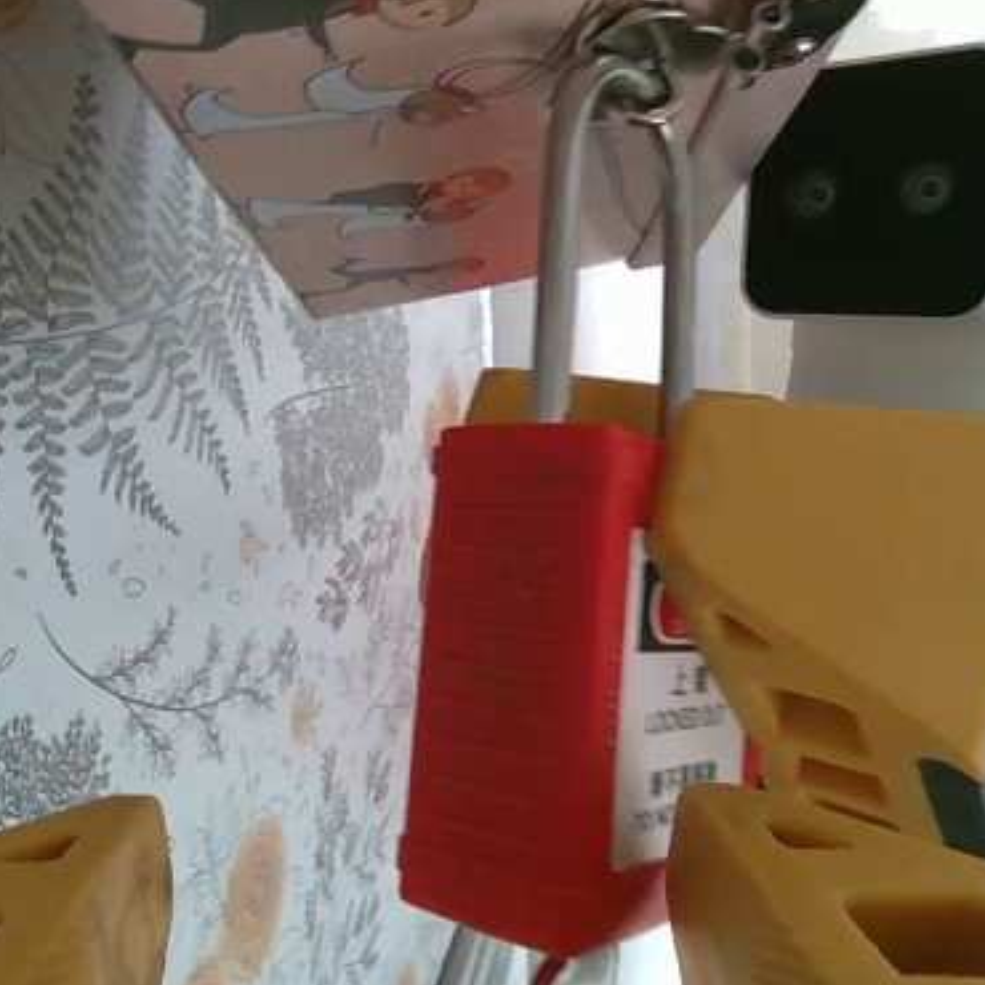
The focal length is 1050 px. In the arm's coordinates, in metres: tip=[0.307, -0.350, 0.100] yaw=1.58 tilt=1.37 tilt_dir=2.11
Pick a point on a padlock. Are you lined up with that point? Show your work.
Padlock: pixel (536, 850)
Spot straight below the gripper: (419, 843)
Error right in the image ~ -0.002 m
Error up in the image ~ 0.001 m
Image right, in the arm's axes = (cos(yaw), sin(yaw)) = (cos(1.58), sin(1.58)) = (-0.009, 1.000)
Image up, in the arm's axes = (-sin(yaw), cos(yaw)) = (-1.000, -0.009)
Move = error right * image right + error up * image up = -0.002 * (-0.009, 1.000) + 0.001 * (-1.000, -0.009) = (-0.001, -0.002) m
Target = tip + move = (0.307, -0.350) + (-0.001, -0.002) = (0.306, -0.352) m
Length of the move = sqrt((-0.001)**2 + (-0.002)**2) = 0.002 m
Lined up (within 0.02 m)? 0.002 < 0.02, so yes
